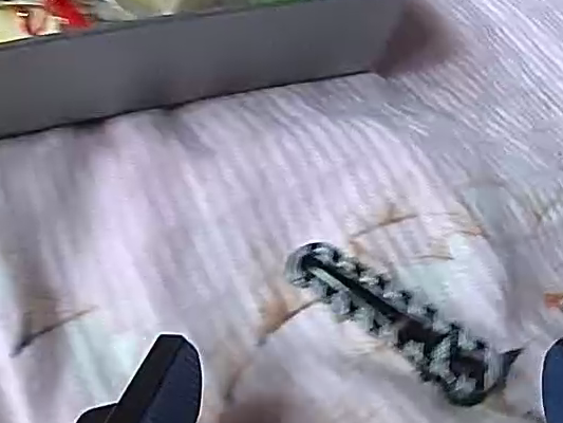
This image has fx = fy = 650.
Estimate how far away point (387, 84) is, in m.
0.219
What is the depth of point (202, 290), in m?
0.145
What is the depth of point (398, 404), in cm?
13.9
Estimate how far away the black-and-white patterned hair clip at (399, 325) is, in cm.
15.5
